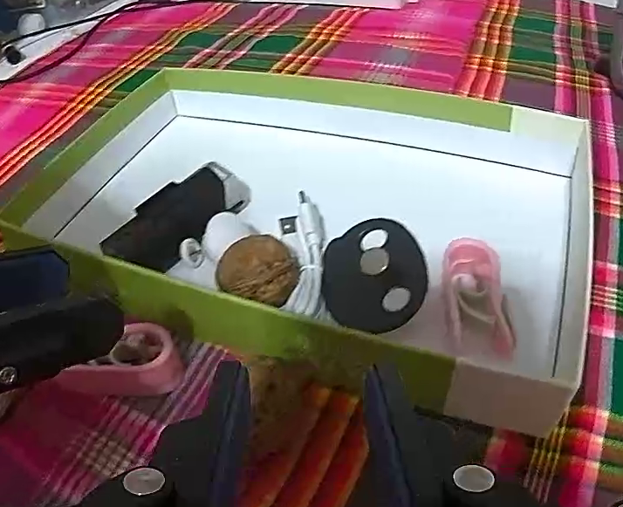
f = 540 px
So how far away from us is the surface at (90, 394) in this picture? 189mm
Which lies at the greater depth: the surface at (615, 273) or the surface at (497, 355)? The surface at (615, 273)
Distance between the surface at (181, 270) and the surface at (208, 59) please 232mm
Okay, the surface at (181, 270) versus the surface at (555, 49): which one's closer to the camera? The surface at (181, 270)
